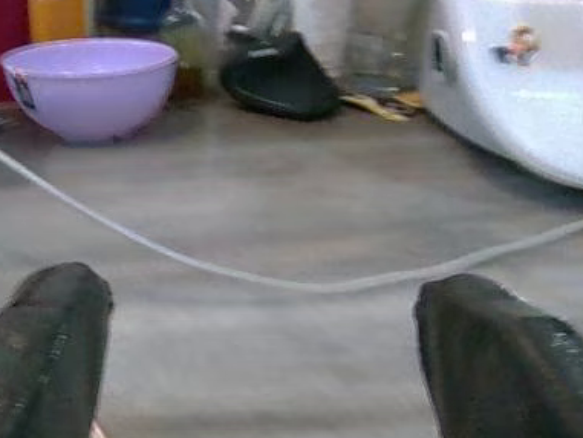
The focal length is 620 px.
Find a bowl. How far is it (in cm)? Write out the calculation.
Location: (95, 91)
Endpoints: (11, 90), (169, 90)
Size in the image = 169 - 11 = 158 px
Real size: about 11.5 cm
Depth = focal length * real size / size in the image = 620 * 11.5 / 158 = 45.1 cm
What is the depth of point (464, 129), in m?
0.447
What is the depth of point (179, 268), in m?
0.298
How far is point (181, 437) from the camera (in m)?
0.202
